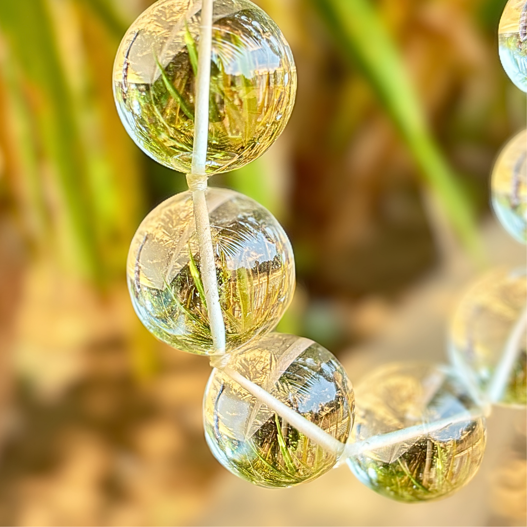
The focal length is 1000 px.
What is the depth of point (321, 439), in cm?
7.4
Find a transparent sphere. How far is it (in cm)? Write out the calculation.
Position in the image: (235, 270)
Edges: (128, 284), (292, 257)
Span in pixels = √((292 − 128)² + (284 − 257)²) = 166 px
True span ≈ 1.2 cm
Depth = focal length × true span / span in pixels = 1000 × 1.2 / 166 = 7.2 cm
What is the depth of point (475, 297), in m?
0.09
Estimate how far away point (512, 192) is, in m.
0.08
